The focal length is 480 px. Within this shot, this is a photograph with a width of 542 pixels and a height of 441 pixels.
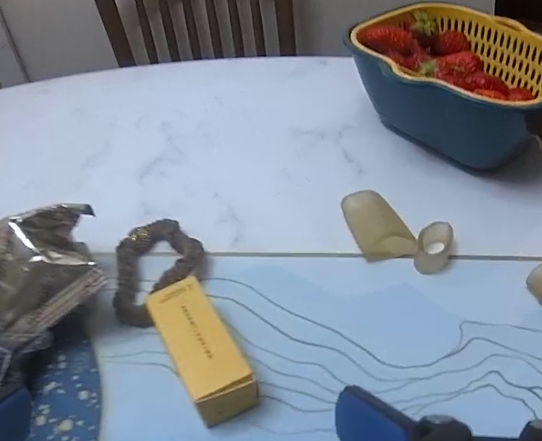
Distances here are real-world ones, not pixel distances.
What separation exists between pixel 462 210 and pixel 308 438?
7.56 inches

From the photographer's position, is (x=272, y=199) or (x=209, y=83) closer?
(x=272, y=199)

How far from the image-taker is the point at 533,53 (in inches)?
14.60

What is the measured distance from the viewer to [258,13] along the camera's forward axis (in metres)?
1.06

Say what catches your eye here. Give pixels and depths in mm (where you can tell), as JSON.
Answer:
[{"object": "yellow carton", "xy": [201, 346], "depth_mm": 222}, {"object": "brown hair tie", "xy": [156, 266]}]

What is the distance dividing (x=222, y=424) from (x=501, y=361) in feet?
0.50

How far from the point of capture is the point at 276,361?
24.9cm

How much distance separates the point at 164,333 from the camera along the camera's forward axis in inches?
9.01

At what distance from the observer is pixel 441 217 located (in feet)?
1.04

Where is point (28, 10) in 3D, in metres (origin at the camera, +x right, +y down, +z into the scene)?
(-0.616, -0.585, 1.099)

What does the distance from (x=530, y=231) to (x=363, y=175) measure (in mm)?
129

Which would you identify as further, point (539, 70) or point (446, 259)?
point (539, 70)

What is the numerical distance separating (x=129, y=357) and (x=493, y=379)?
0.661 ft

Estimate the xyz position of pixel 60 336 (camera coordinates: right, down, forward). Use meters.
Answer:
(-0.127, 0.070, 0.268)

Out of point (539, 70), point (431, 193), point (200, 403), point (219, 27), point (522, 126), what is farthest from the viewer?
point (219, 27)

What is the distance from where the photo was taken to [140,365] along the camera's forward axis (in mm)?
251

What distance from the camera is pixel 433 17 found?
406 millimetres

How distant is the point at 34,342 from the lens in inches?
9.42
